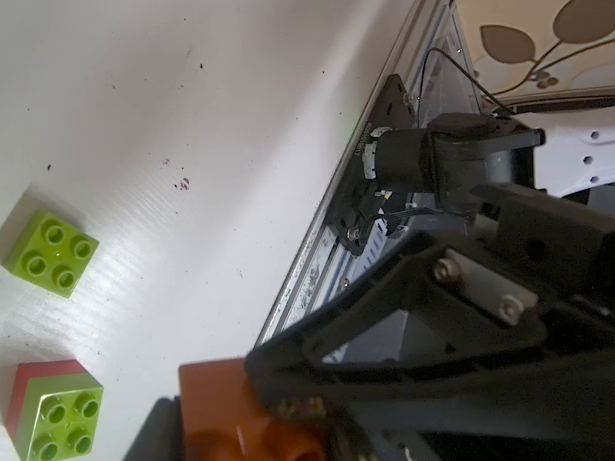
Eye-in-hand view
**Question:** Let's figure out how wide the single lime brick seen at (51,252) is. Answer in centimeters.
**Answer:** about 3.5 centimeters

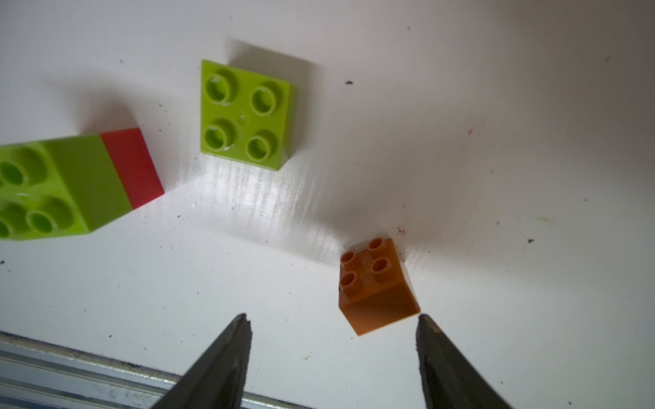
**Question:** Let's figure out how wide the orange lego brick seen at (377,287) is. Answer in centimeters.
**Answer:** about 3.1 centimeters

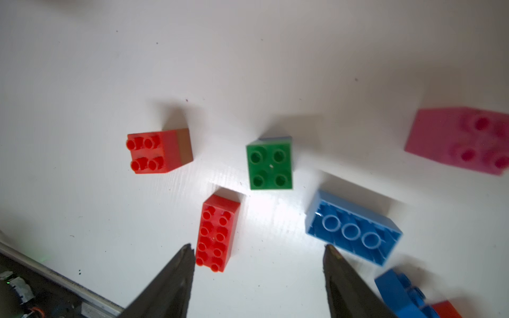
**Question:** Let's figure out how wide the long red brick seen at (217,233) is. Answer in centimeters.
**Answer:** about 3.3 centimeters

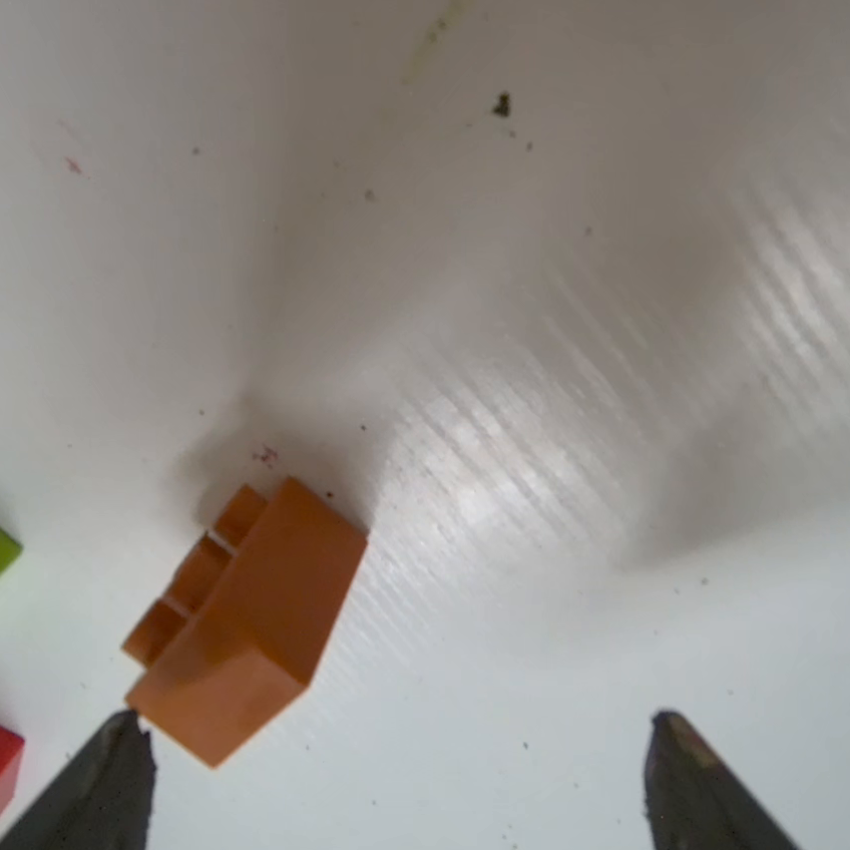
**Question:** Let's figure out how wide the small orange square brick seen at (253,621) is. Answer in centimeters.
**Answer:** about 2.8 centimeters

